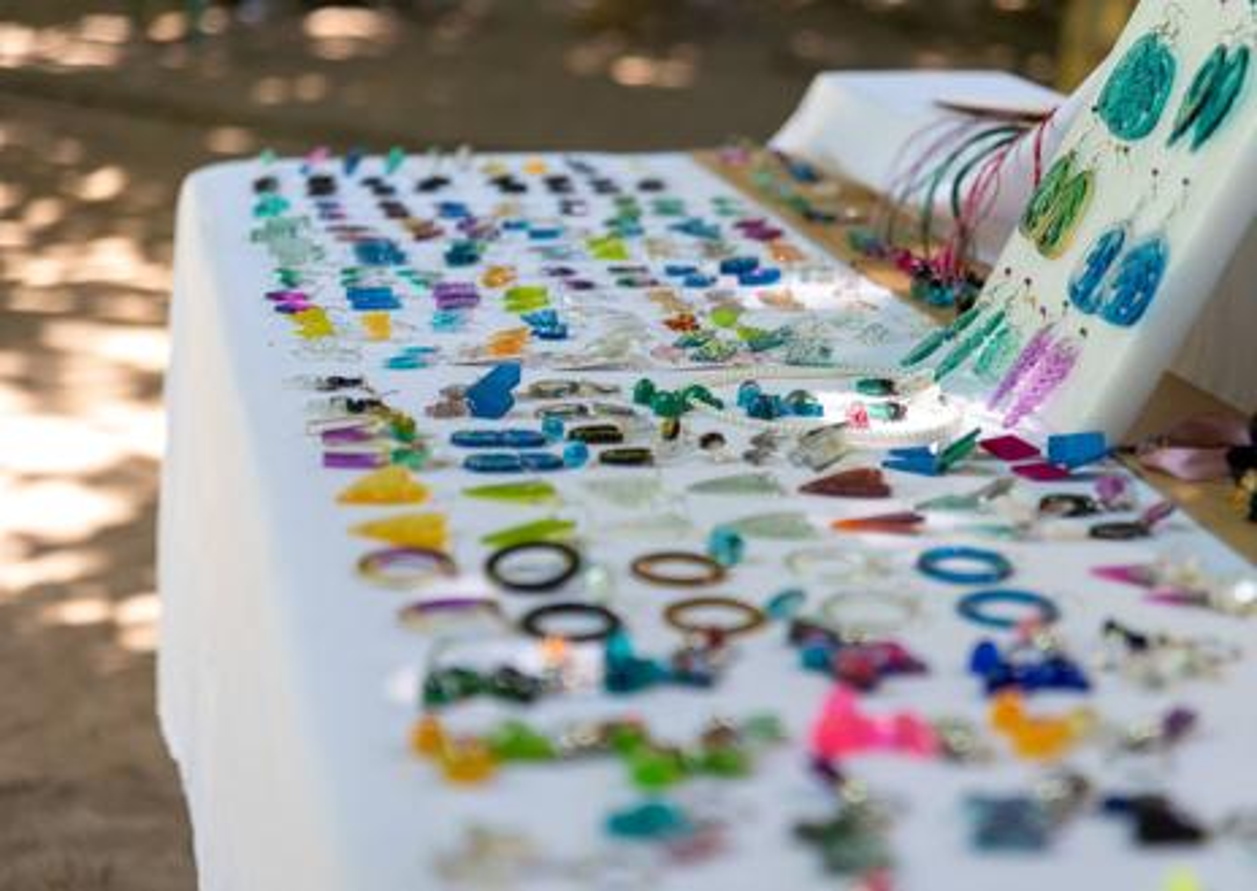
The blue pendant near (1139,90) lies at roughly 126 cm from the camera.
The point at (288,635) is at a depth of 102 cm.
Comparing the point at (1163,737) and the point at (621,426), the more distant object is the point at (621,426).
The range from the camera to the point at (1255,705) is 99 cm.
The distance of the blue pendant near (1139,90) from the point at (1255,705) is about 35 cm.
A string stretched from the point at (1163,737) to the point at (288,635) would measure 28 cm.
